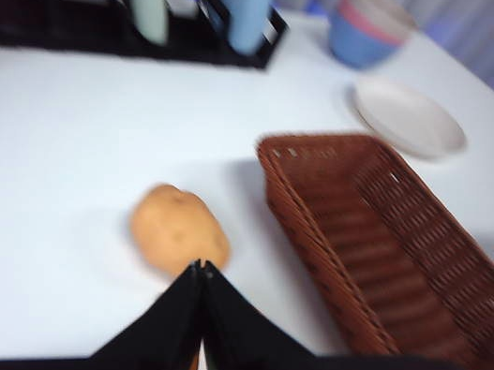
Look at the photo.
Q1. Still short of the basket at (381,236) after the jaws advance 20 inches straight ahead? Return JSON.
A1. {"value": false}

Q2. State the distance between the gripper fingertips and the potato. Give it in inches. Roughly is fine. Return JSON.
A2. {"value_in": 8}

Q3. The basket - right of the hand or not? Return JSON.
A3. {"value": true}

